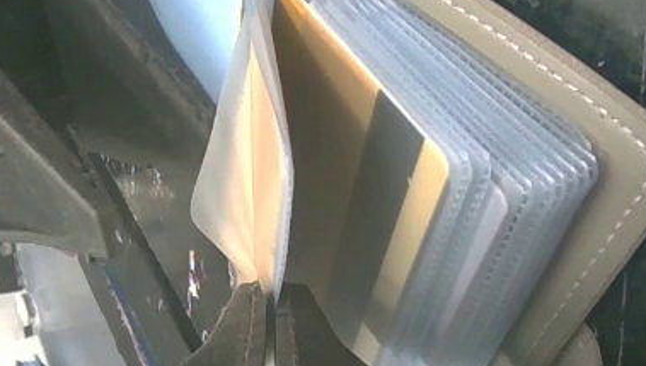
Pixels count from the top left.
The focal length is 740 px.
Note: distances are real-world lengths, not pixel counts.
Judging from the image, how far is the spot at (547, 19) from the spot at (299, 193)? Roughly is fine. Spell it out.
fifty-seven millimetres

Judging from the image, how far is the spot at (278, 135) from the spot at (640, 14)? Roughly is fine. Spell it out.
fifty-nine millimetres

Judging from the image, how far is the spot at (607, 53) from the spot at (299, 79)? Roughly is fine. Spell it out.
fifty-three millimetres

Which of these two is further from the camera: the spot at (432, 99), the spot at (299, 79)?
the spot at (299, 79)

